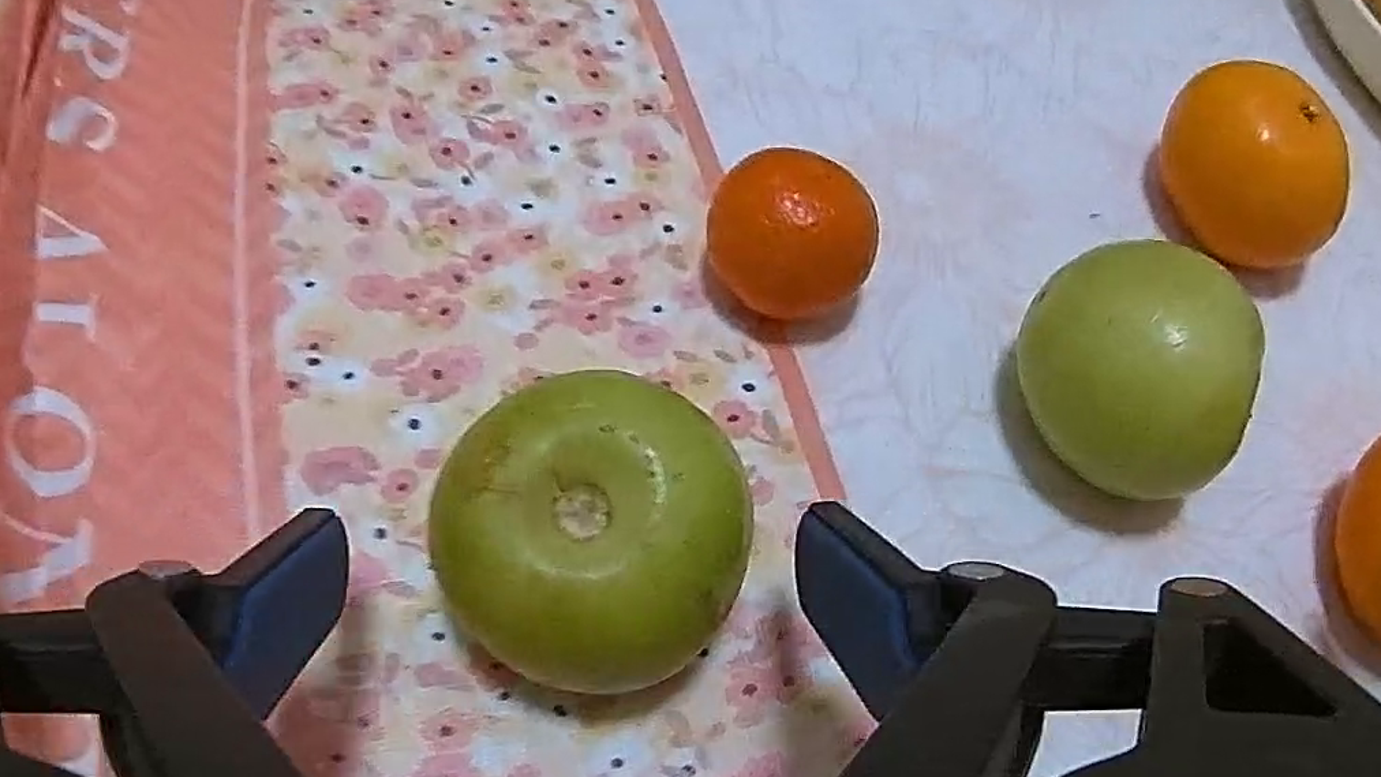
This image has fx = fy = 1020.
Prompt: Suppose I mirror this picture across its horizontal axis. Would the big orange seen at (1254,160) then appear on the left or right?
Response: right

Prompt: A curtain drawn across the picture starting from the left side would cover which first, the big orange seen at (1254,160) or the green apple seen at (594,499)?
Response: the green apple

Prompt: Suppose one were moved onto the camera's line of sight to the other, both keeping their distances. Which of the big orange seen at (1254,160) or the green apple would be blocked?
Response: the big orange

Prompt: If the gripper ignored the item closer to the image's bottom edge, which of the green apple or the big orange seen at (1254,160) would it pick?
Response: the big orange

